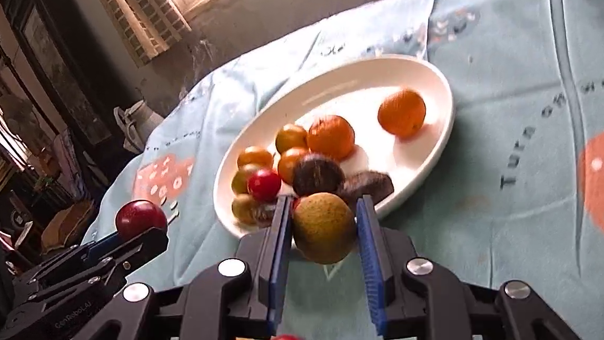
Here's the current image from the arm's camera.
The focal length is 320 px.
<question>is the orange-yellow fruit located at [403, 109] too wide for a gripper opening of 0.02 meters?
A: Yes
B: No</question>
<answer>A</answer>
<question>what sideways direction should the orange-yellow fruit located at [403, 109] move in to be centred in the image horizontally?
A: left
B: right</question>
<answer>A</answer>
